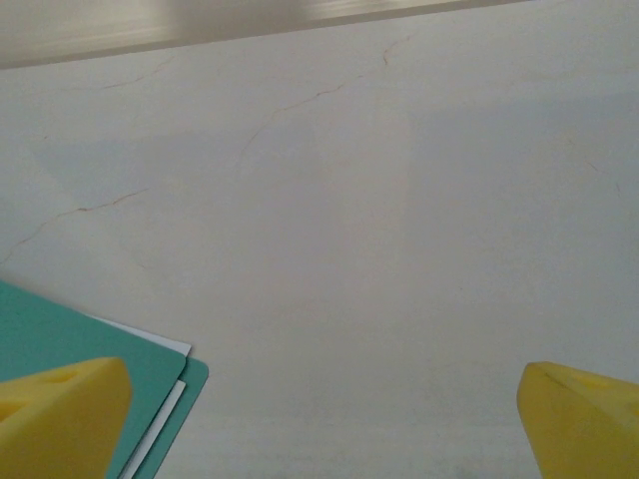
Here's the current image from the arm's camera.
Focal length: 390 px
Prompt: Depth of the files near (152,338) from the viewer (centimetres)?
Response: 19.0

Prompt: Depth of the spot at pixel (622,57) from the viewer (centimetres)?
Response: 27.3

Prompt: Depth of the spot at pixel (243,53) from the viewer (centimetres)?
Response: 36.7

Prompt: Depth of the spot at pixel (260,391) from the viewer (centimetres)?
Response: 16.6

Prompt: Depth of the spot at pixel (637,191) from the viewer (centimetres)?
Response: 19.9

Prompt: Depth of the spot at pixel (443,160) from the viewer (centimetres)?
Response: 23.5

